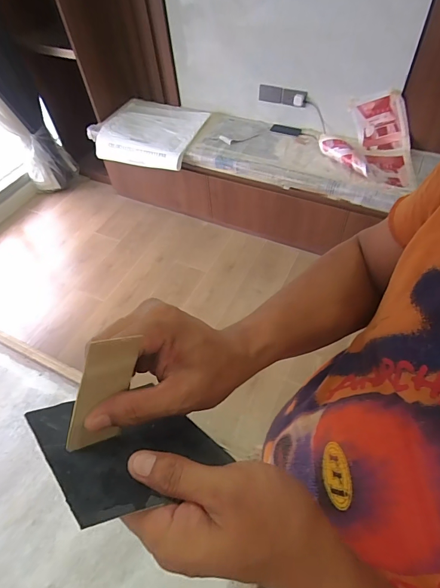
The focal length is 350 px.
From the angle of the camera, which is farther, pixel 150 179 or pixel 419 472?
pixel 150 179

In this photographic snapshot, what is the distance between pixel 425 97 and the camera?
159.8 centimetres

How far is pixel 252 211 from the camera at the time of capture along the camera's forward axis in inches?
77.92

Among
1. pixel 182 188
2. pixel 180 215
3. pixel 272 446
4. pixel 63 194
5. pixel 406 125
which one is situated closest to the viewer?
pixel 272 446

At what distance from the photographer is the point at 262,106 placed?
182.7cm

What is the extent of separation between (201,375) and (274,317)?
0.360 ft

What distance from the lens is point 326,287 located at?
367mm

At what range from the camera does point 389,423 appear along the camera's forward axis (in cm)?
28.7

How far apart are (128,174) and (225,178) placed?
0.646m

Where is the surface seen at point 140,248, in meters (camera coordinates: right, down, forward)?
(-0.460, -0.263, 2.024)

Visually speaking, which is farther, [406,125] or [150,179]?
[150,179]

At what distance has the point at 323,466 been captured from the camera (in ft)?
1.035

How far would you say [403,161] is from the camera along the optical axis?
5.323 feet

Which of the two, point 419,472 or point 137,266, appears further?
point 137,266

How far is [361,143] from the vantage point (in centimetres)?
175.7

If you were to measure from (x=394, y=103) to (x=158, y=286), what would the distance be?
1427 millimetres

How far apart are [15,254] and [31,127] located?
0.847 metres

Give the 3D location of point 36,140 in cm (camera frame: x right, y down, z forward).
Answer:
(-120.8, -101.1, 230.6)

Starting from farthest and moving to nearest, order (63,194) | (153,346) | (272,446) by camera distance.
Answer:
(63,194) → (272,446) → (153,346)

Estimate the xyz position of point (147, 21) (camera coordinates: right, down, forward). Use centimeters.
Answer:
(-42.1, -159.3, 204.8)

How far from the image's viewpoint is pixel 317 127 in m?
1.783

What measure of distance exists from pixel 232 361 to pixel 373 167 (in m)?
1.591

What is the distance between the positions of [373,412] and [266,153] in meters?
1.646
